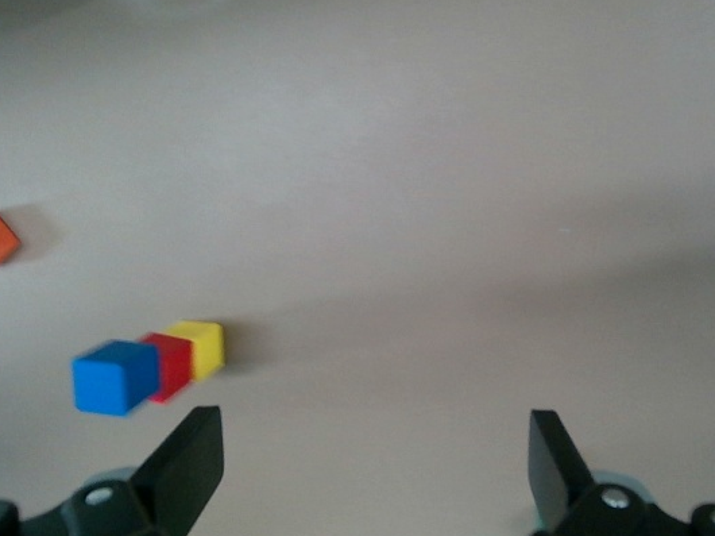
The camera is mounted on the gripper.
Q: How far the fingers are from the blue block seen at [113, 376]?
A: Looks like 383 mm.
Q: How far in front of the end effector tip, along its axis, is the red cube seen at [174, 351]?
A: Approximately 341 mm.
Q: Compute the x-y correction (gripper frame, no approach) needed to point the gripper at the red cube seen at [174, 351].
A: To line the gripper up with the red cube seen at [174, 351] in its own frame, it should move 224 mm left and 97 mm down.
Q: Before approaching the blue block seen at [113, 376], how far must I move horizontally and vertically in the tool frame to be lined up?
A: It's 247 mm left and 96 mm down in the gripper's frame.
